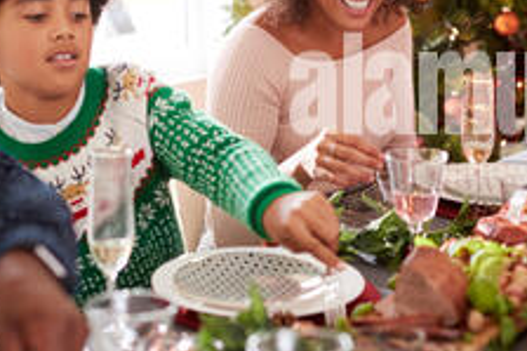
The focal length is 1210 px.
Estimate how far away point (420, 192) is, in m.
1.771
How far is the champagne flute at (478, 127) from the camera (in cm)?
203.1
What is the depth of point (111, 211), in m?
1.380
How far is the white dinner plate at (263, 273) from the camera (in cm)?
162.4
